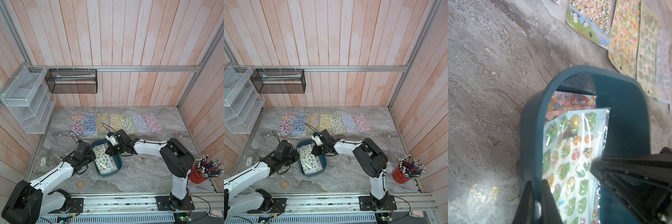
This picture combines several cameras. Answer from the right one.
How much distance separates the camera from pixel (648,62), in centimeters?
roughly 34.6cm

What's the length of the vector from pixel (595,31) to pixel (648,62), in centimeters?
roughly 19.6cm

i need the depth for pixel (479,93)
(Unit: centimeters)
roughly 11.0cm

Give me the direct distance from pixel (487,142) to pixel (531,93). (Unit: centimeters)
roughly 7.0cm

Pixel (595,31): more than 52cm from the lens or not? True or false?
false

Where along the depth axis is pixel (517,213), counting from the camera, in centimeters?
roughly 6.1cm

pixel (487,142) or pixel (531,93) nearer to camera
pixel (487,142)

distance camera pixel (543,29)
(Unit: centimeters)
roughly 15.9cm

